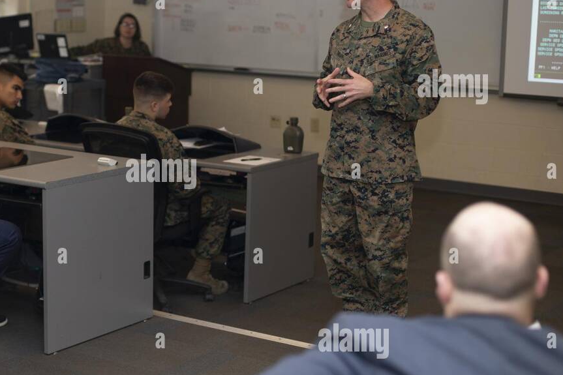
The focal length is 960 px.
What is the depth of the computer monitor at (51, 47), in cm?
795.7
